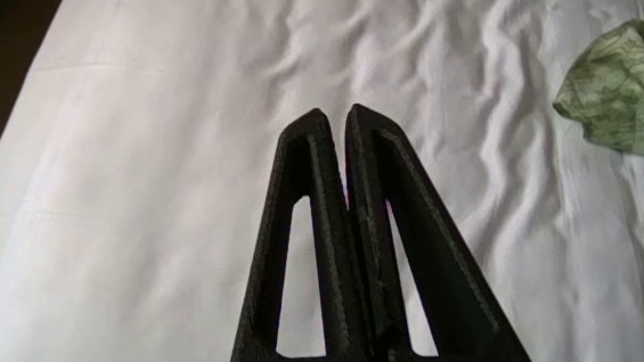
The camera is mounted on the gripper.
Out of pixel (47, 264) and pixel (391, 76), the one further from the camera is pixel (391, 76).
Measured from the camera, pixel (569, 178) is 64.2 cm away.
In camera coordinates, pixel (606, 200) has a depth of 63.3 cm.
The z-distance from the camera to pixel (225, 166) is 60.5 cm.
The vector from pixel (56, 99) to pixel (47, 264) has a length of 16.4 cm.
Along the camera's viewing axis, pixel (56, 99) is 62.6 cm out.
